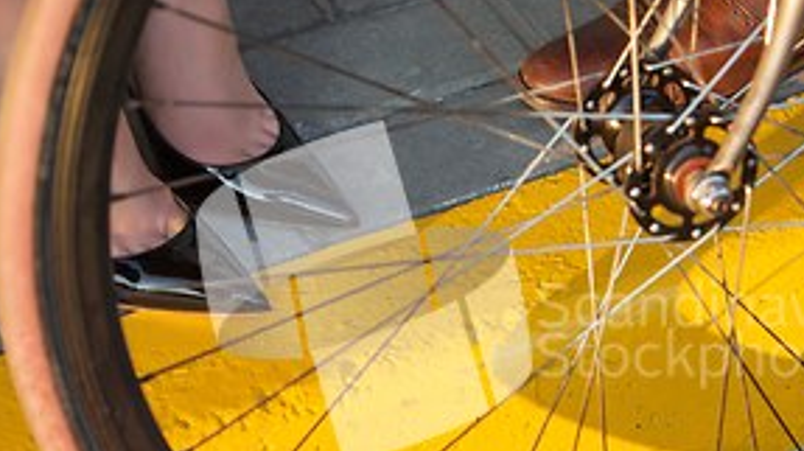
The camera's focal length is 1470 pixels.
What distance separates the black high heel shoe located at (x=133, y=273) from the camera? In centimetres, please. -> 77.2 cm.
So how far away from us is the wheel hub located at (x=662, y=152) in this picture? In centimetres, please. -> 64.4 cm.
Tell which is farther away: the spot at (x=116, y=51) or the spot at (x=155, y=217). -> The spot at (x=155, y=217).
